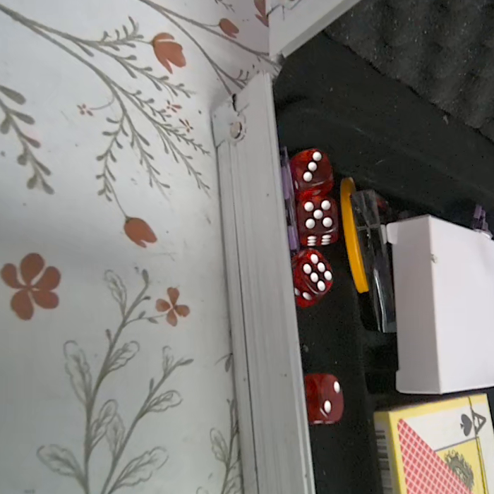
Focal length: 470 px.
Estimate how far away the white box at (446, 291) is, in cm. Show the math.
Actual size ≈ 7.1 cm
Edges: (442, 220), (453, 391)
Size in pixels = sqrt((453 - 442)^2 + (391 - 220)^2) = 171 px
Distance from the camera = focal length * actual size / size in pixels = 470 * 7.1 / 171 = 19.5 cm
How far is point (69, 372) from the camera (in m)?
0.133
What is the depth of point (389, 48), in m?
0.198
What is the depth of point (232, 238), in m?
0.178
